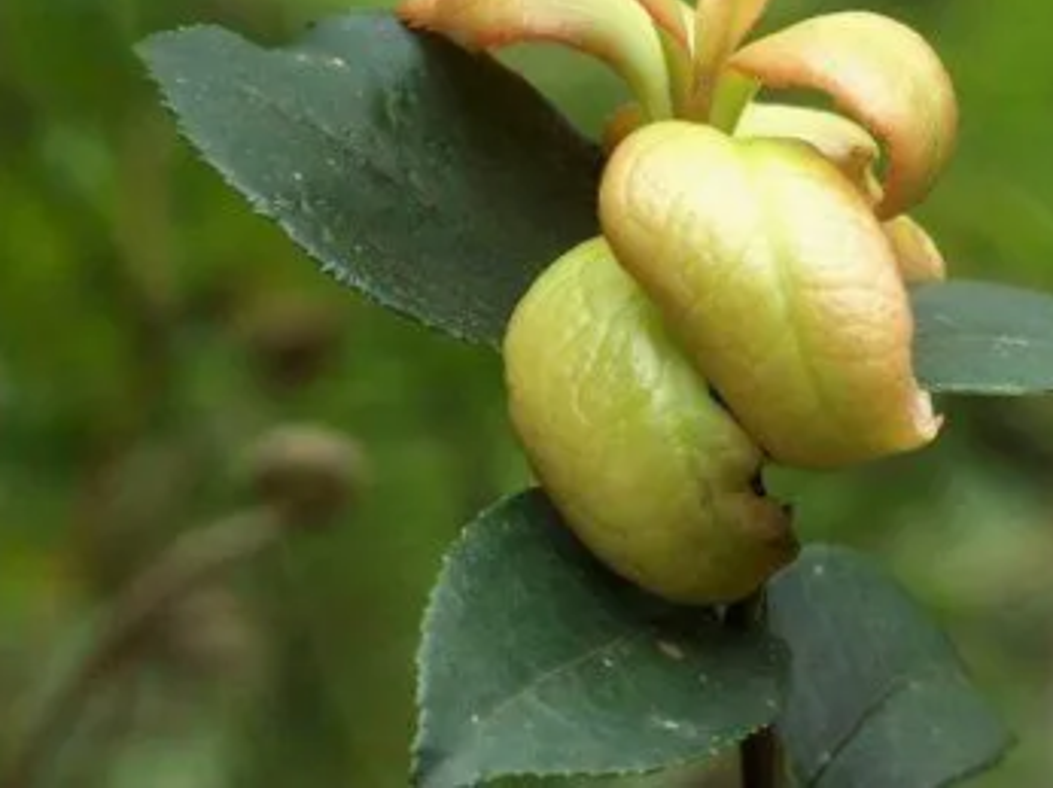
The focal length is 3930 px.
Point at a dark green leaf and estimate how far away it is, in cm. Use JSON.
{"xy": [391, 159], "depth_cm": 41.3}
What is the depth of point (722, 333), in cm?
37.2
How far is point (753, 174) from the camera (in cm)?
37.9
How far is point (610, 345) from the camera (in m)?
0.378
